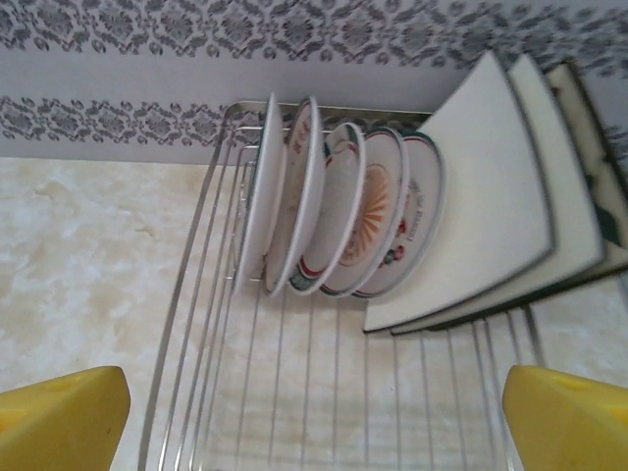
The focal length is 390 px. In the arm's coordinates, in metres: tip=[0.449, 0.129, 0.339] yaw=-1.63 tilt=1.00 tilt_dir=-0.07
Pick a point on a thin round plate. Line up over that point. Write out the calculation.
Thin round plate: pixel (417, 228)
Going straight down, the gripper lands at: (311, 452)
Offset right in the image ≈ 0.098 m
Offset up in the image ≈ 0.175 m
Image right, in the arm's axes = (cos(yaw), sin(yaw)) = (cos(-1.63), sin(-1.63)) = (-0.059, -0.998)
Image up, in the arm's axes = (-sin(yaw), cos(yaw)) = (0.998, -0.059)
Move = offset right × image right + offset up × image up = 0.098 × (-0.059, -0.998) + 0.175 × (0.998, -0.059) = (0.169, -0.108) m
Target = tip + move = (0.449, 0.129) + (0.169, -0.108) = (0.618, 0.021) m
Distance to move = √(0.169² + (-0.108)²) = 0.201 m
Lined up already (within 0.02 m)? 0.201 ≥ 0.02, so no
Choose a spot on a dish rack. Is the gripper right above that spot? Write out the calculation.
Dish rack: pixel (278, 383)
Going straight down, the gripper lands at: (311, 452)
Offset right in the image ≈ -0.035 m
Offset up in the image ≈ 0.065 m
Image right, in the arm's axes = (cos(yaw), sin(yaw)) = (cos(-1.63), sin(-1.63)) = (-0.059, -0.998)
Image up, in the arm's axes = (-sin(yaw), cos(yaw)) = (0.998, -0.059)
Move = offset right × image right + offset up × image up = -0.035 × (-0.059, -0.998) + 0.065 × (0.998, -0.059) = (0.067, 0.031) m
Target = tip + move = (0.449, 0.129) + (0.067, 0.031) = (0.516, 0.160) m
Distance to move = √(0.067² + 0.031²) = 0.074 m
Lined up (within 0.02 m)? 0.074 ≥ 0.02, so no
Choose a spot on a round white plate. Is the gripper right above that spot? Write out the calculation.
Round white plate: pixel (345, 164)
Going straight down, the gripper lands at: (311, 452)
Offset right in the image ≈ 0.036 m
Offset up in the image ≈ 0.253 m
Image right, in the arm's axes = (cos(yaw), sin(yaw)) = (cos(-1.63), sin(-1.63)) = (-0.059, -0.998)
Image up, in the arm's axes = (-sin(yaw), cos(yaw)) = (0.998, -0.059)
Move = offset right × image right + offset up × image up = 0.036 × (-0.059, -0.998) + 0.253 × (0.998, -0.059) = (0.250, -0.051) m
Target = tip + move = (0.449, 0.129) + (0.250, -0.051) = (0.699, 0.078) m
Distance to move = √(0.250² + (-0.051)²) = 0.255 m
Lined up (within 0.02 m)? 0.255 ≥ 0.02, so no
